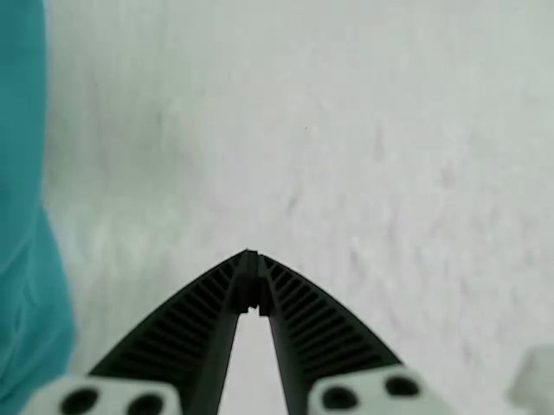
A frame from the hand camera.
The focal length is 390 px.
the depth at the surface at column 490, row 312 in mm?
Depth: 183 mm.
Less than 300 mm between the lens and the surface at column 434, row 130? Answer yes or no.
Yes
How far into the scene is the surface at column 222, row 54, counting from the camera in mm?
I'd estimate 165 mm.
